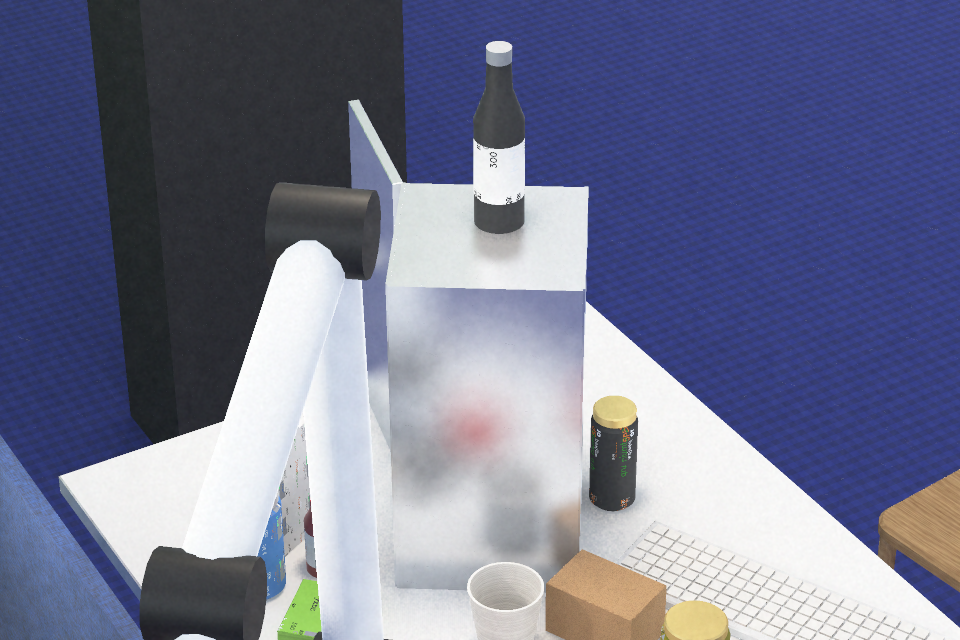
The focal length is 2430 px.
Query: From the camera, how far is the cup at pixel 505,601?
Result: 2.94 m
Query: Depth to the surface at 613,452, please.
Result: 3.09 m
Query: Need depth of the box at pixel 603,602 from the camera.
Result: 2.88 m
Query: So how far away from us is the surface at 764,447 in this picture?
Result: 4.73 m
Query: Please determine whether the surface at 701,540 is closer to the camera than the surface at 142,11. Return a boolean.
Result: True
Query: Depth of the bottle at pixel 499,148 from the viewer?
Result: 2.80 m
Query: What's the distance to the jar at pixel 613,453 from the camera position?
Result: 3.09 m
